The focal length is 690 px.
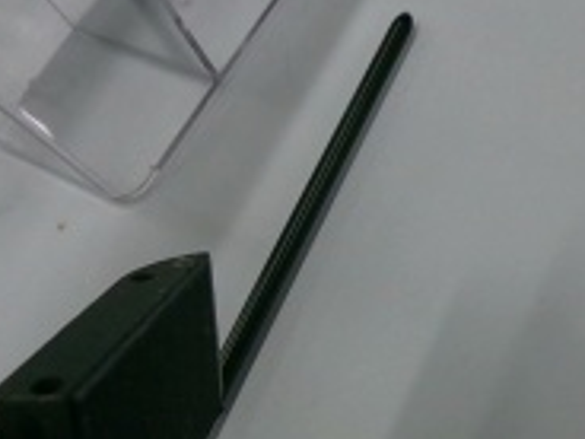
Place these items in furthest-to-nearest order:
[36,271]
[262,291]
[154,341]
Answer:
1. [36,271]
2. [262,291]
3. [154,341]

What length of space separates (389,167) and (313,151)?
2.1 centimetres

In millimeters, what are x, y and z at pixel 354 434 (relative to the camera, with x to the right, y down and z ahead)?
(13, 45, 144)

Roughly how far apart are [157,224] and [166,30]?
0.158 feet

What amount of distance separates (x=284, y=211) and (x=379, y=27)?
6.1 cm

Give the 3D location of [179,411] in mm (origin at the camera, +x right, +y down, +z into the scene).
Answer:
(-13, 22, 83)

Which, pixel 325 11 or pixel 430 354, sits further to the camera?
pixel 325 11

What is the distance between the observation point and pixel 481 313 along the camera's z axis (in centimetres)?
14.7

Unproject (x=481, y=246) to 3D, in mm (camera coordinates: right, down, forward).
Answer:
(44, 6, 154)

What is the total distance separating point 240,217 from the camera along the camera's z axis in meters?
0.179

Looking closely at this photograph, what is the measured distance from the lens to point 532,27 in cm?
17.7

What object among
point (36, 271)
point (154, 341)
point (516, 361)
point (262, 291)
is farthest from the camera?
point (36, 271)

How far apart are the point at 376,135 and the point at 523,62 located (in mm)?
43

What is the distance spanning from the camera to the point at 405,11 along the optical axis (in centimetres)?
19.3

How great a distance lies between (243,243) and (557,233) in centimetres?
7.6

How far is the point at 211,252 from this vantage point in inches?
6.95

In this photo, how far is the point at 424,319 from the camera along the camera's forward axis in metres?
0.151

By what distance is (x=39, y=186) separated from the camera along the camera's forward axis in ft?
0.674

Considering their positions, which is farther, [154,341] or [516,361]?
[516,361]

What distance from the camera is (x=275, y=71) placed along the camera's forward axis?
197mm

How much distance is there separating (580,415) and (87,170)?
0.138m

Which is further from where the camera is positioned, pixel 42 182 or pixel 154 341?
pixel 42 182

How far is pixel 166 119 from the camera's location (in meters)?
0.194
